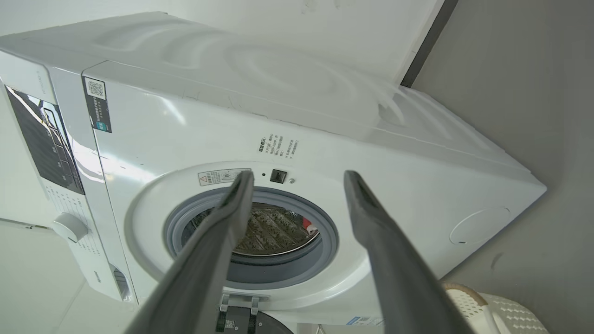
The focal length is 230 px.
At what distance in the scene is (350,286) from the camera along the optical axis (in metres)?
0.54

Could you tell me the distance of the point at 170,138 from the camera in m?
0.29

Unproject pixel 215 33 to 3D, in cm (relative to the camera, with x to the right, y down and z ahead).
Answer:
(-20.0, -32.5, 56.2)

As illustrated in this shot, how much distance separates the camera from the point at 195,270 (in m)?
0.06

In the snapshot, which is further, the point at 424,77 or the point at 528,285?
the point at 424,77

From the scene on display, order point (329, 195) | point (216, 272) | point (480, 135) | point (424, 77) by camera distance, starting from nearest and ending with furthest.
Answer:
point (216, 272) < point (329, 195) < point (480, 135) < point (424, 77)

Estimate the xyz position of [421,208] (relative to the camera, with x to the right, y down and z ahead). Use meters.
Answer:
(0.211, 0.074, 0.381)

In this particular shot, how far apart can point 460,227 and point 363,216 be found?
45.1 centimetres

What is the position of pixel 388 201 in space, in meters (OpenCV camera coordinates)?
(0.149, 0.060, 0.367)

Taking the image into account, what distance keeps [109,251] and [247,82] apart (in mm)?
423

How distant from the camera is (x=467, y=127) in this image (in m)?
0.56

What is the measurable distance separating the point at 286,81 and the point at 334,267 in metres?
0.42

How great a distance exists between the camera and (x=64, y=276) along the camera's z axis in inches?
38.75

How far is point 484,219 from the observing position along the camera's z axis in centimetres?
41.1

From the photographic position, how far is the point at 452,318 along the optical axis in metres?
0.05

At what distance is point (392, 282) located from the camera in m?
0.07

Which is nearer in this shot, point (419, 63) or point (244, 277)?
point (244, 277)

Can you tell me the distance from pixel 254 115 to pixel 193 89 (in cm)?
8.2

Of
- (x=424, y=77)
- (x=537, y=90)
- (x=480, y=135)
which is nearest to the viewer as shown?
(x=537, y=90)

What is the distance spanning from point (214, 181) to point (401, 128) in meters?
0.32

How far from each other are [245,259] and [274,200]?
0.32m

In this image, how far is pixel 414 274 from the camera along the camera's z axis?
62mm

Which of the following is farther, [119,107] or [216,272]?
[119,107]
